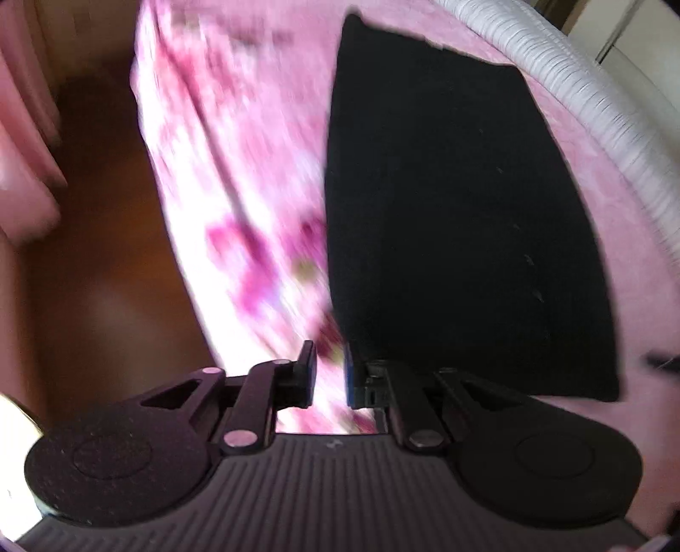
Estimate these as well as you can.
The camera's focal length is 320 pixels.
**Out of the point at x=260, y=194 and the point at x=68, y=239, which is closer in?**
point at x=260, y=194

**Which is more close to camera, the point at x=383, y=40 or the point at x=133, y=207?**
point at x=383, y=40

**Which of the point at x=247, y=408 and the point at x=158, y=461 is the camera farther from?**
point at x=247, y=408

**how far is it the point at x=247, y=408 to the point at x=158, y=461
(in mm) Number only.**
29

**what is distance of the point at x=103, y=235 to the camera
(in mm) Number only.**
772

